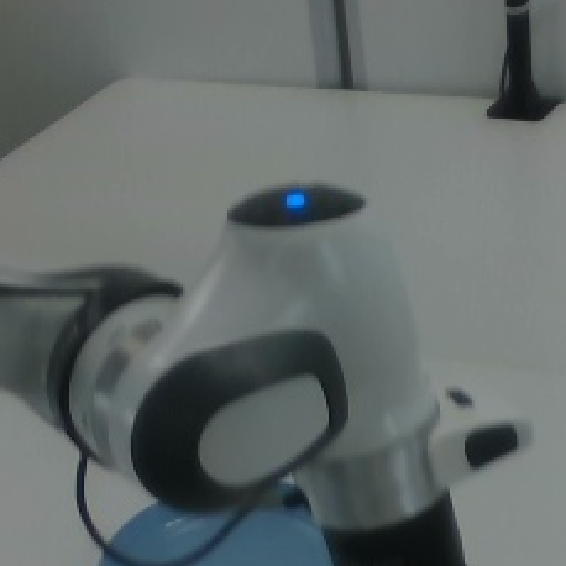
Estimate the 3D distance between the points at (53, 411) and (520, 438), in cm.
25.0
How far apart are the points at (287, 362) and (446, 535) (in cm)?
17.0
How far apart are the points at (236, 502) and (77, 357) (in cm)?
10.9
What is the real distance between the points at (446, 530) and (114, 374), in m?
0.215
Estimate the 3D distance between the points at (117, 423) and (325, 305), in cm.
11.5
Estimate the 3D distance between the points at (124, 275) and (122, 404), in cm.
11.6
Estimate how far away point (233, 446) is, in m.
0.705
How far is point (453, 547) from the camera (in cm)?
83.0
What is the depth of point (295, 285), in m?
0.716
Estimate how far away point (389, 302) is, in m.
0.743
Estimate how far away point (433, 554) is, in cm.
81.7
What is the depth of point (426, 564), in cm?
81.6
